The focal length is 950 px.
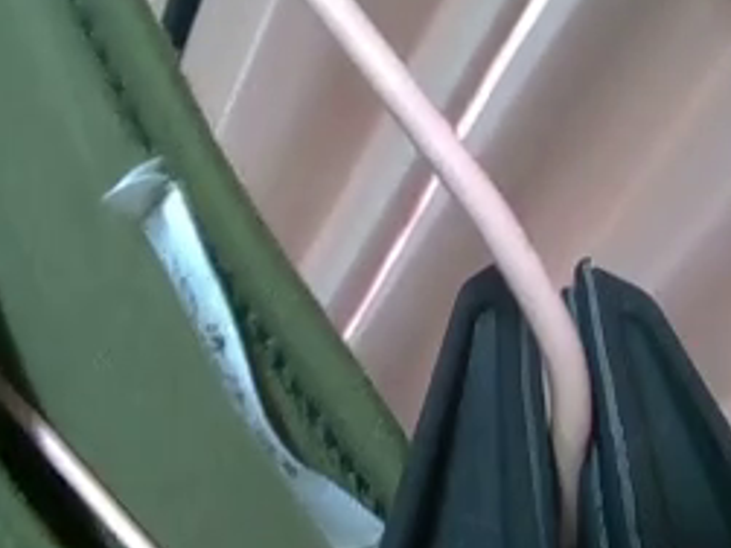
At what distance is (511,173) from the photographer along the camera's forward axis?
2.430ft

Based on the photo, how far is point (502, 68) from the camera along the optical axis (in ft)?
2.335

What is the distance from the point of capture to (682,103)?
0.615 metres

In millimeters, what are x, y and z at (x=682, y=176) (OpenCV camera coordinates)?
(222, -68, 646)

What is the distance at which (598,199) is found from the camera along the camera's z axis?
69.2 cm

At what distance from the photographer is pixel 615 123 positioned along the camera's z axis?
65.1cm

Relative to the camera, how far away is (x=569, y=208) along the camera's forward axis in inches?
28.27

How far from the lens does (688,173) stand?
2.107 ft

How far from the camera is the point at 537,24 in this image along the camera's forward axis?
26.67 inches

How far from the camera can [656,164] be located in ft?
2.130
